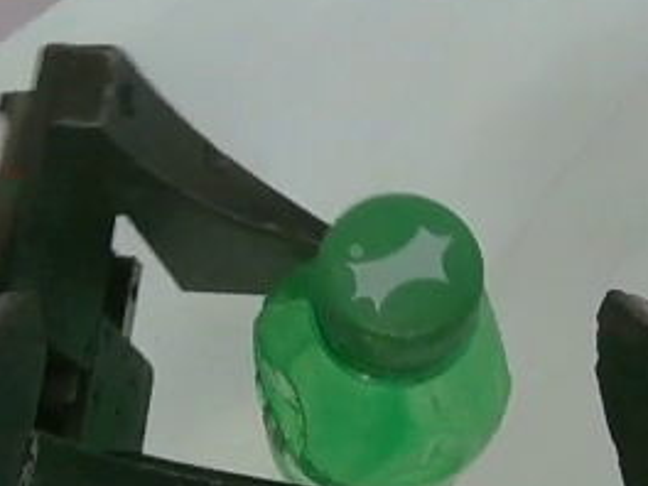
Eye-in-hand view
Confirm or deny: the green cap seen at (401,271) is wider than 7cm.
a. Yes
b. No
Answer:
b
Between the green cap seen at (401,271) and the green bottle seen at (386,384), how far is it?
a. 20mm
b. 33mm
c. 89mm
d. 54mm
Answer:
b
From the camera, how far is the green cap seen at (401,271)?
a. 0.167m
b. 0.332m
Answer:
a
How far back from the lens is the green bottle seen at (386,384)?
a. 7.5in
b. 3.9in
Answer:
a
